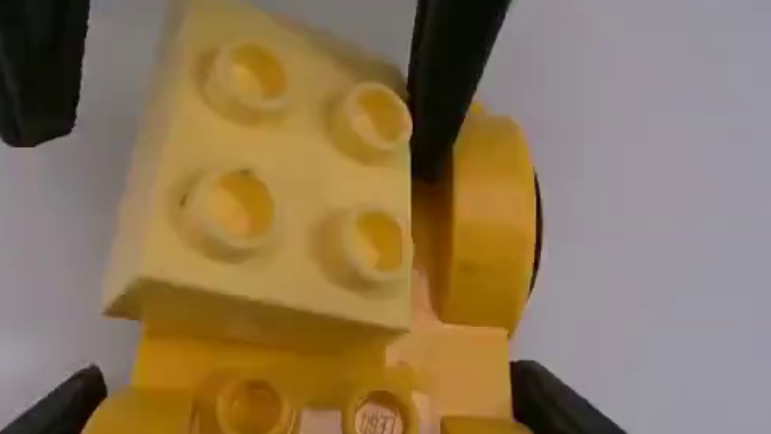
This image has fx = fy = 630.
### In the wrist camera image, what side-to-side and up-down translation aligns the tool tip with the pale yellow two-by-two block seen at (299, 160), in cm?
Shift 0.1 centimetres left and 4.2 centimetres up.

